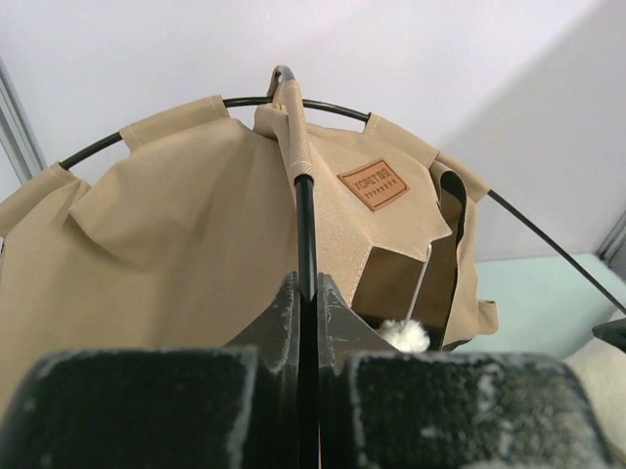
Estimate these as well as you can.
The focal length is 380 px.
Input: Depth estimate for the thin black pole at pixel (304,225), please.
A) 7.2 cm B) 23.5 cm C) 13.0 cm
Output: C
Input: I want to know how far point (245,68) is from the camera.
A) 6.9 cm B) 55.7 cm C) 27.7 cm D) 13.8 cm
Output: B
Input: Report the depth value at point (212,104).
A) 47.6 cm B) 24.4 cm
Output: B
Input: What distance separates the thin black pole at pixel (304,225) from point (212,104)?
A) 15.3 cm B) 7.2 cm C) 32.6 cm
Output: A
